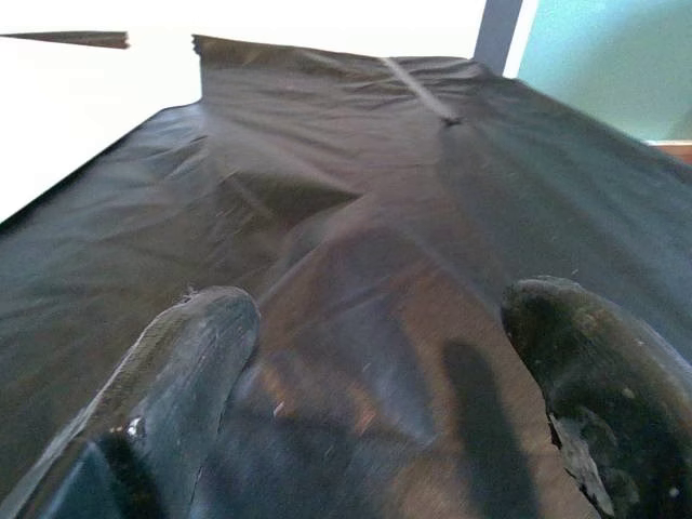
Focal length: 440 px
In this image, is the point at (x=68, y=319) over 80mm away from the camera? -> Yes
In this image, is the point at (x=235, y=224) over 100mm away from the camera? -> Yes
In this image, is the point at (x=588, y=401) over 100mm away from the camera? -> No
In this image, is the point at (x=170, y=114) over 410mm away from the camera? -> No
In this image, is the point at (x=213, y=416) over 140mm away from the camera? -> No
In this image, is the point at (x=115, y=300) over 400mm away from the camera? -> No
